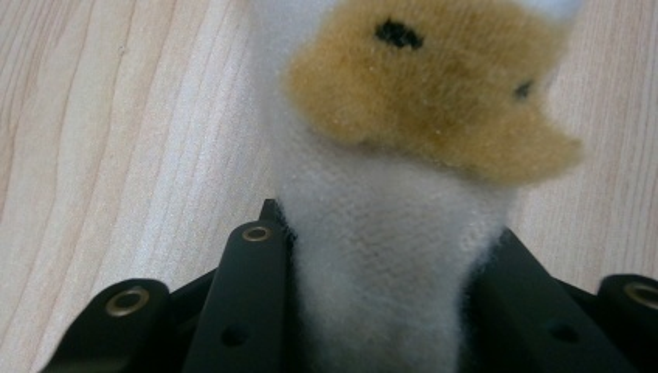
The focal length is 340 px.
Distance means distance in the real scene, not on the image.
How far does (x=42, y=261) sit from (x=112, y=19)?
90mm

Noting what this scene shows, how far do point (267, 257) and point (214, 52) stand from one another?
87 mm

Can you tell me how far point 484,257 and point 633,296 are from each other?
0.090 ft

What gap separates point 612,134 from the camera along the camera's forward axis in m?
0.114

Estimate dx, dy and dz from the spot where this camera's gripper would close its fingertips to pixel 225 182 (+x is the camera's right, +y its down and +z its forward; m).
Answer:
(-0.044, -0.003, 0.001)

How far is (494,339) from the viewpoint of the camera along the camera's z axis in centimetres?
6.1

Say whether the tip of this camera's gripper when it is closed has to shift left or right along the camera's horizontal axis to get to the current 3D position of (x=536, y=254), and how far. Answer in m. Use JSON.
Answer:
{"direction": "right", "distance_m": 0.056}

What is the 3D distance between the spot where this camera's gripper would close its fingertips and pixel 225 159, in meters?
0.046

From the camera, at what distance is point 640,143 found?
0.113 m

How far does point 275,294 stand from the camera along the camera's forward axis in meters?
0.061

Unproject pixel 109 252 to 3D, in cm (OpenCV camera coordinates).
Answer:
(-7.1, 2.1, 10.9)

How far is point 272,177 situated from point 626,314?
0.306 feet

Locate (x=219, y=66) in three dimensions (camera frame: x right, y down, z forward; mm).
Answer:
(-40, -44, 122)

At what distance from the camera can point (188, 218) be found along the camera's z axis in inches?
4.36

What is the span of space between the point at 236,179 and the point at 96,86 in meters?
0.063

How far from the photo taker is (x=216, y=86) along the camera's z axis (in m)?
0.120

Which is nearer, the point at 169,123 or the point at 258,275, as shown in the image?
the point at 258,275

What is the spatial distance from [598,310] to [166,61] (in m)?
0.144

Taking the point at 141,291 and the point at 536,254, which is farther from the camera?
the point at 536,254

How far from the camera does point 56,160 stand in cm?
11.5

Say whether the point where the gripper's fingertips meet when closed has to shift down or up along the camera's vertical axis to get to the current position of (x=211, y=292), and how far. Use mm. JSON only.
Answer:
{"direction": "down", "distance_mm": 17}

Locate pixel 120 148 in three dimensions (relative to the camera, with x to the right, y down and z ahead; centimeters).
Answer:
(-7.2, -1.3, 11.6)

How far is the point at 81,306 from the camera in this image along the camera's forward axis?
0.105 metres

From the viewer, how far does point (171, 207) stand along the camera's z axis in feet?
0.366
